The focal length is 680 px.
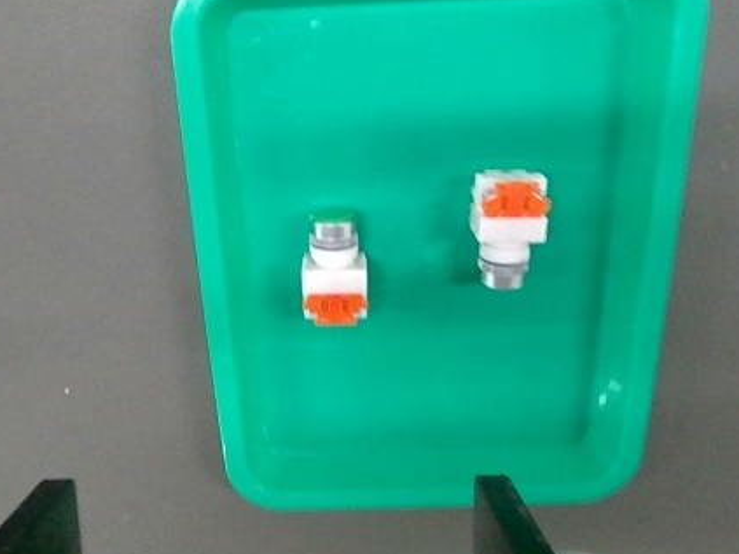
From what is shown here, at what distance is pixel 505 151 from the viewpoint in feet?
1.267

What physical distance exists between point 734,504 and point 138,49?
491 millimetres

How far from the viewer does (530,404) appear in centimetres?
45.0

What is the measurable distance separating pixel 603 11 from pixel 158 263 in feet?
0.938

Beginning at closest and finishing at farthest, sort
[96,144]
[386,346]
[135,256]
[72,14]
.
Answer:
[72,14]
[96,144]
[135,256]
[386,346]

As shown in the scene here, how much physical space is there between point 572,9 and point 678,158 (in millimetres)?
96

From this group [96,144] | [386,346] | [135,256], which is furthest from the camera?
[386,346]

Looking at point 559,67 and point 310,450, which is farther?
point 310,450

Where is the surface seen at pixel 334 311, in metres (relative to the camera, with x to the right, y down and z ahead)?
(-0.021, 0.020, 0.388)

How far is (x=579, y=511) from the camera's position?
19.24 inches

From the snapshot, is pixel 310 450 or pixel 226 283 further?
pixel 310 450

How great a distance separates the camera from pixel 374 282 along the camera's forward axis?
41.3 centimetres

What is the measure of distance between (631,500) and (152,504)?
0.337 meters

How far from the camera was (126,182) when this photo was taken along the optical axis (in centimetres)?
38.3

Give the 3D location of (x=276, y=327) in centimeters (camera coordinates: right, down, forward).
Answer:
(-5.8, 3.2, 42.2)

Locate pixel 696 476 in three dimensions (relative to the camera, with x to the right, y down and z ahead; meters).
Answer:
(0.223, 0.136, 0.480)

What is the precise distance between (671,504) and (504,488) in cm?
40.7

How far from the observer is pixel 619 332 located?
41.4cm

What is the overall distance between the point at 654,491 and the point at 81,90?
0.454 metres

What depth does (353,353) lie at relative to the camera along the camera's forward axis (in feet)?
1.415

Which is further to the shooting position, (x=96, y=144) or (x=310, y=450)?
(x=310, y=450)

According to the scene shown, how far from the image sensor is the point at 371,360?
43.4cm

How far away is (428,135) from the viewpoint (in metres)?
0.381
